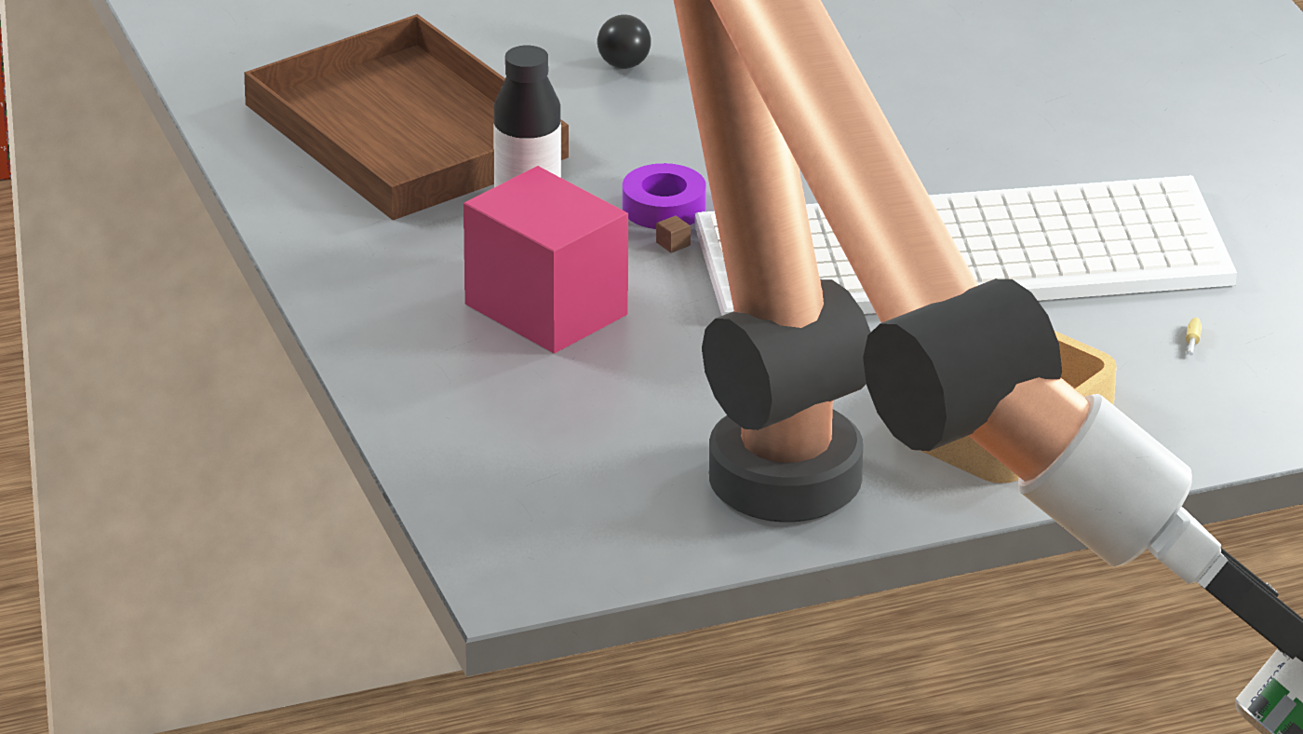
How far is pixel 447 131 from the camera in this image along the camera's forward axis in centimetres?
394.7

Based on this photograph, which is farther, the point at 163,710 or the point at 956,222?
the point at 163,710

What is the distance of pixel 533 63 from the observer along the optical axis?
3.78 metres

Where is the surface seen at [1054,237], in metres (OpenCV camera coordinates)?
(0.280, -0.090, 3.804)

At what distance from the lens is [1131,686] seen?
495.3 cm

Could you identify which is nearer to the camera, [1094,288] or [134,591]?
[1094,288]

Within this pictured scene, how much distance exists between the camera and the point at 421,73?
4018mm

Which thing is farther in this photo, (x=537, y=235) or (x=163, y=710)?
(x=163, y=710)

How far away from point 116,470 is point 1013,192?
3.758 feet

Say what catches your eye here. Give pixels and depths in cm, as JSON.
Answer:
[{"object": "box", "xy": [545, 259], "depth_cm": 367.1}, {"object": "block", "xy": [673, 234], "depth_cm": 380.8}]

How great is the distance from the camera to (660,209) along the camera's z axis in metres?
3.83

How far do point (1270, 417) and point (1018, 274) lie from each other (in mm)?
221

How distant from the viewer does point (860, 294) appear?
3746mm

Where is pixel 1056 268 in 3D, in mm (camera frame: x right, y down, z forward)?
(279, -68, 3770)

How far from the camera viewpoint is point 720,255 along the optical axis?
3787mm

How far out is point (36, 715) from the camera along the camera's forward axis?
490.7 centimetres

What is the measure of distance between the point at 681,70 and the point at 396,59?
8.30 inches

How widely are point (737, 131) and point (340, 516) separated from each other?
1.44 metres
